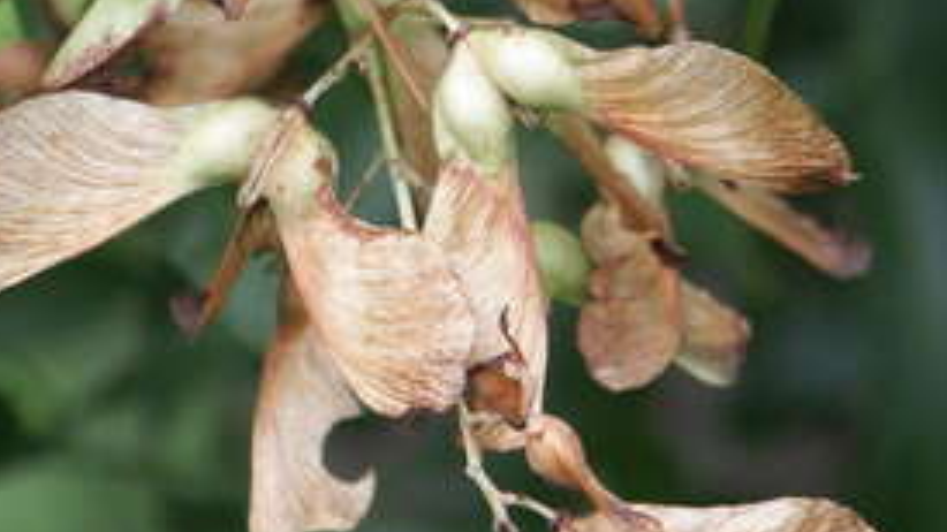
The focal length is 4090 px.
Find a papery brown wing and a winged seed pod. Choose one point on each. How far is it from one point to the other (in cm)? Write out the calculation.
Papery brown wing: at (368, 285), depth ≈ 25.4 cm
Winged seed pod: at (67, 181), depth ≈ 26.0 cm
Gap across the image ≈ 2.0 cm
Depth gap = 26.0 − 25.4 = 0.6 cm
Straight-line distance = √(gap across the image² + depth gap²) = √(2.0² + 0.6²) = 2.1 cm
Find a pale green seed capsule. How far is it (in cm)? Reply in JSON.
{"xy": [471, 115], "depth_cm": 26.4}
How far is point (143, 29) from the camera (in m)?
0.269
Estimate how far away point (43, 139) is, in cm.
25.9
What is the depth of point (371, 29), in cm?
27.0
